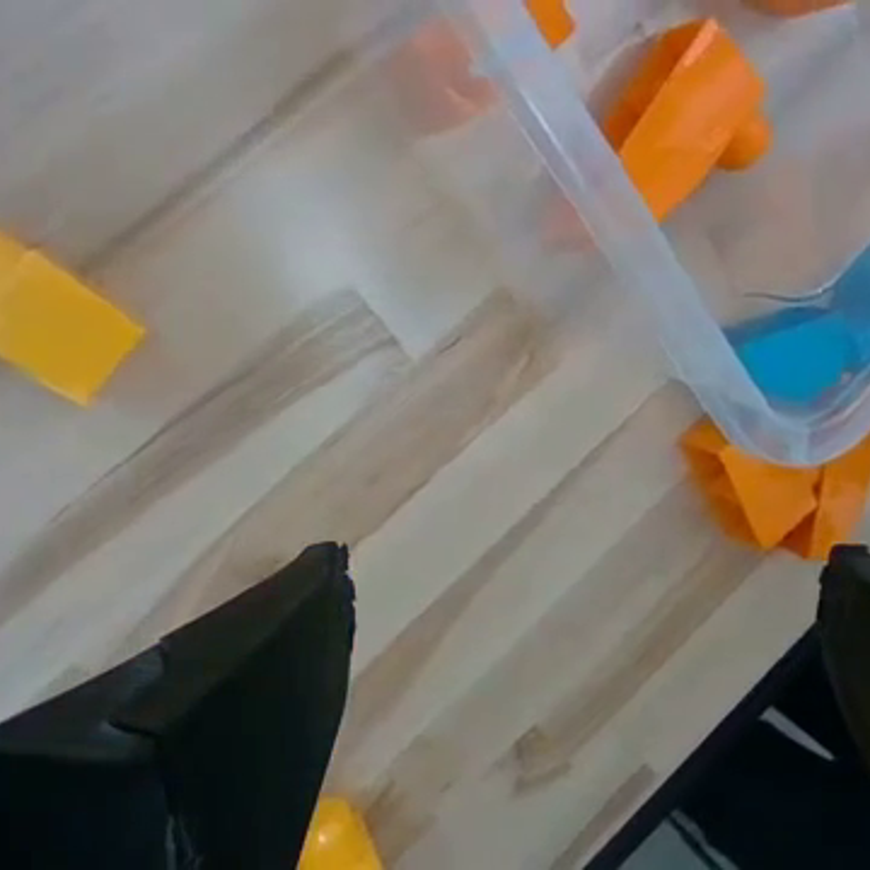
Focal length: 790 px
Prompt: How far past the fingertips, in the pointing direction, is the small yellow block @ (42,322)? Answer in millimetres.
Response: 129

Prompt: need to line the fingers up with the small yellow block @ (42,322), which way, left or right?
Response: left

